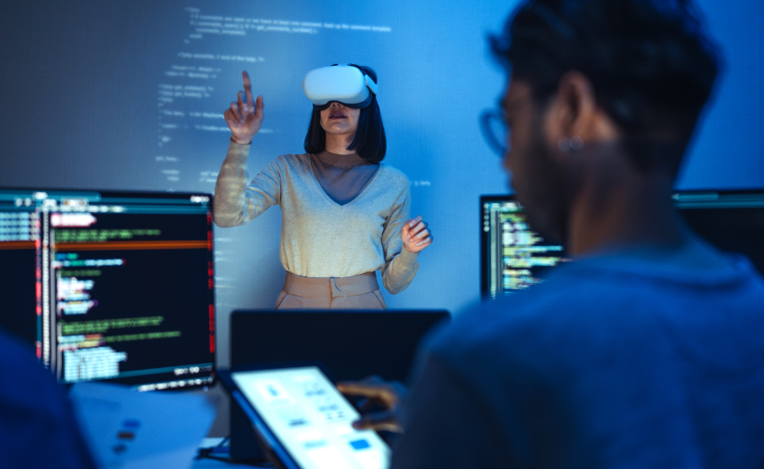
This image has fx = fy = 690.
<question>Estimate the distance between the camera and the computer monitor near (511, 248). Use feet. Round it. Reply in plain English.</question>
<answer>In this image, the depth of the computer monitor near (511, 248) is roughly 4 ft.</answer>
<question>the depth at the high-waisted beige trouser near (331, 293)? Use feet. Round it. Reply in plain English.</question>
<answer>The z-distance from the camera to the high-waisted beige trouser near (331, 293) is 6 ft.</answer>
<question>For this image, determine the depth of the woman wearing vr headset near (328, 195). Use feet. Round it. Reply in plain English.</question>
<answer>Seen from the camera, the woman wearing vr headset near (328, 195) lies at a depth of 6 ft.</answer>
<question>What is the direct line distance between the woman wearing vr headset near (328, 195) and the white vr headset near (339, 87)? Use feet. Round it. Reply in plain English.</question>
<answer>The segment joining the woman wearing vr headset near (328, 195) and the white vr headset near (339, 87) has a length of 1 ft.</answer>
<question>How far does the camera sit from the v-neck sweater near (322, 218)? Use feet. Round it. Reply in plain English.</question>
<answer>The v-neck sweater near (322, 218) appears at a camera distance of 6 ft.</answer>
